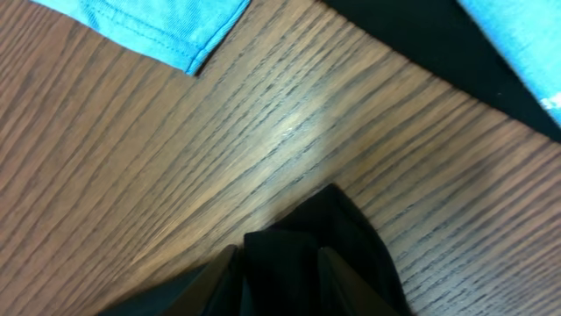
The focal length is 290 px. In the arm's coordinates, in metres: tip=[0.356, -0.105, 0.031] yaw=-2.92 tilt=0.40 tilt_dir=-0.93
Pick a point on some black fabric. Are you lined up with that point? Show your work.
Black fabric: pixel (427, 29)
Where the gripper would land: (292, 225)
Offset right in the image ≈ 0.054 m
Offset up in the image ≈ 0.084 m
Image right, in the arm's axes = (cos(yaw), sin(yaw)) = (cos(-2.92), sin(-2.92)) = (-0.976, -0.220)
Image up, in the arm's axes = (-sin(yaw), cos(yaw)) = (0.220, -0.976)
Move = offset right × image right + offset up × image up = 0.054 × (-0.976, -0.220) + 0.084 × (0.220, -0.976) = (-0.034, -0.094) m
Goal = tip + move = (0.356, -0.105) + (-0.034, -0.094) = (0.322, -0.199) m
Length of the move = √((-0.034)² + (-0.094)²) = 0.100 m
Lined up (within 0.02 m)? 0.100 ≥ 0.02, so no
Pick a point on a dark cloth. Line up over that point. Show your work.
Dark cloth: pixel (269, 282)
Where the gripper would land: (292, 225)
Offset right in the image ≈ -0.010 m
Offset up in the image ≈ -0.026 m
Image right, in the arm's axes = (cos(yaw), sin(yaw)) = (cos(-2.92), sin(-2.92)) = (-0.976, -0.220)
Image up, in the arm's axes = (-sin(yaw), cos(yaw)) = (0.220, -0.976)
Move = offset right × image right + offset up × image up = -0.010 × (-0.976, -0.220) + (-0.026) × (0.220, -0.976) = (0.004, 0.028) m
Goal = tip + move = (0.356, -0.105) + (0.004, 0.028) = (0.360, -0.077) m
Length of the move = √(0.004² + 0.028²) = 0.028 m
Already lined up (within 0.02 m)? 0.028 ≥ 0.02, so no
